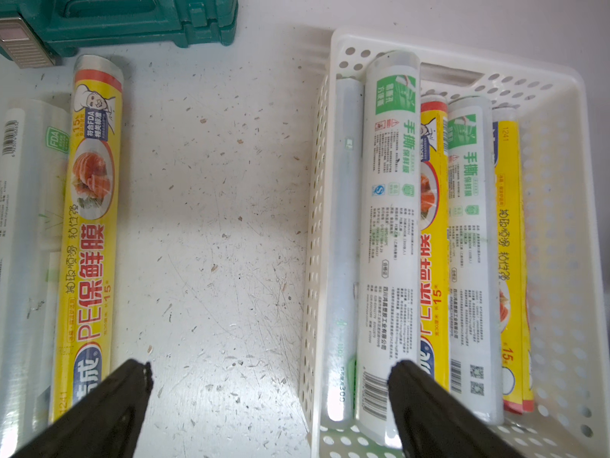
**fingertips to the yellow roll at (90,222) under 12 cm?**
No.

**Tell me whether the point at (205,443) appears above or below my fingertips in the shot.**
Below.

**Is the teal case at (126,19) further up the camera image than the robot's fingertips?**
Yes.

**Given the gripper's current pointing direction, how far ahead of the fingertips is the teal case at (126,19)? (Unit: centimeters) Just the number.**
23.8

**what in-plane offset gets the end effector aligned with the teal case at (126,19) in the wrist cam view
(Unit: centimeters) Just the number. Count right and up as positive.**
(-13.6, 14.4)

